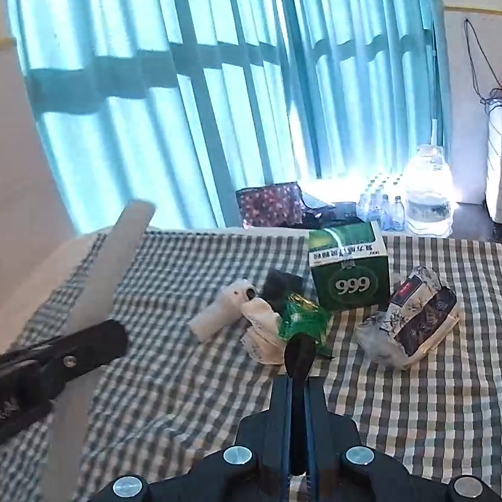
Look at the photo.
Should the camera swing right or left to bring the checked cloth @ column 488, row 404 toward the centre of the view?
Right
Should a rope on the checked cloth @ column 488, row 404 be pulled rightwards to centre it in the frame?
No
